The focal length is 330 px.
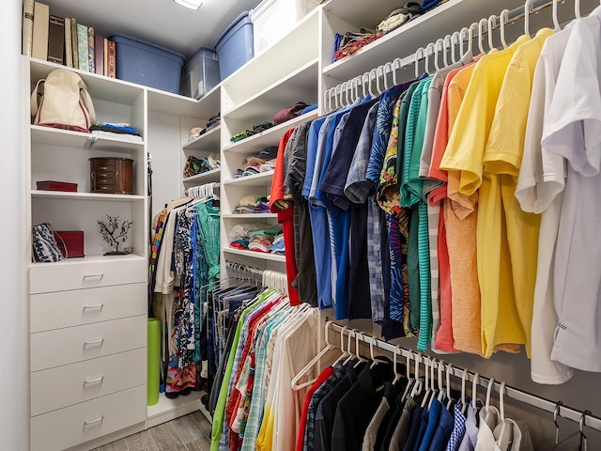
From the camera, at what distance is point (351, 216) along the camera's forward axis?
1.04 metres

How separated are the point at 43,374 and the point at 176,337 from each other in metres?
0.72

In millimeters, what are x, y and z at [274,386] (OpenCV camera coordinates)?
(-102, 636, 1295)

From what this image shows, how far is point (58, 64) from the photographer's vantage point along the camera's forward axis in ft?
6.27

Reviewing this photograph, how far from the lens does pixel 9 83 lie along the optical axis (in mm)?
1067

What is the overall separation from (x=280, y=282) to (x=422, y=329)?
0.94 meters

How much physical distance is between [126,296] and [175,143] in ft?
4.41

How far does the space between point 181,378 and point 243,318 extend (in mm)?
1192

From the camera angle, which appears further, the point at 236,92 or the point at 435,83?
the point at 236,92

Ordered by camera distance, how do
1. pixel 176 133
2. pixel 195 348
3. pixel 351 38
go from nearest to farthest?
pixel 351 38 → pixel 195 348 → pixel 176 133

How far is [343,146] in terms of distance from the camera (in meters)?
1.00

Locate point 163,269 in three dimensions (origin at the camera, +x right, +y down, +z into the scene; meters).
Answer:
(-0.94, 0.30, 2.26)

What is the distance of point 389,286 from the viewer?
0.91 metres

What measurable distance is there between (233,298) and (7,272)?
101 cm

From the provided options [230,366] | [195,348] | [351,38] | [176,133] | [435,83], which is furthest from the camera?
[176,133]

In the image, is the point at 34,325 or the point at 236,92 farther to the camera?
the point at 236,92

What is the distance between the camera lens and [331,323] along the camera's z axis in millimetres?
1346

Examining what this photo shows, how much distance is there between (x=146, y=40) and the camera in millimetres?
2365

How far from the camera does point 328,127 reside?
3.59 ft

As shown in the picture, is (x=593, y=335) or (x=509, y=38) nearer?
(x=593, y=335)

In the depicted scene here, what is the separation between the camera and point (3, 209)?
34.1 inches

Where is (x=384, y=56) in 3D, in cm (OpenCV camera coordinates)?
(33, -66, 127)

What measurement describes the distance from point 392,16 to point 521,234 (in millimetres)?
879
